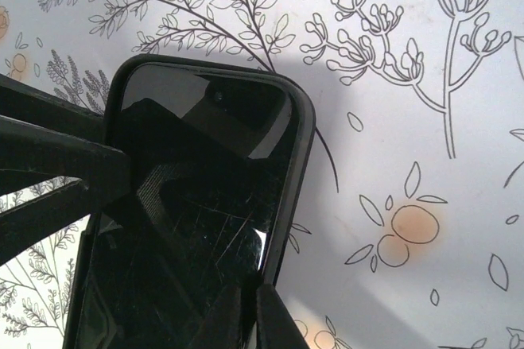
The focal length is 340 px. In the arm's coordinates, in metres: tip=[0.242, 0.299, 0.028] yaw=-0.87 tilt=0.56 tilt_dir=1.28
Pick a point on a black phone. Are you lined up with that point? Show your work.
Black phone: pixel (210, 122)
Going straight down, the gripper lands at: (274, 285)
Offset right in the image ≈ -0.015 m
Offset up in the image ≈ 0.054 m
Image right, in the arm's axes = (cos(yaw), sin(yaw)) = (cos(-0.87), sin(-0.87)) = (0.645, -0.764)
Image up, in the arm's axes = (-sin(yaw), cos(yaw)) = (0.764, 0.645)
Move = offset right * image right + offset up * image up = -0.015 * (0.645, -0.764) + 0.054 * (0.764, 0.645) = (0.032, 0.046) m
Target = tip + move = (0.242, 0.299) + (0.032, 0.046) = (0.274, 0.345) m
Length of the move = sqrt(0.032^2 + 0.046^2) = 0.056 m
Lined up (within 0.02 m)? 0.056 >= 0.02, so no
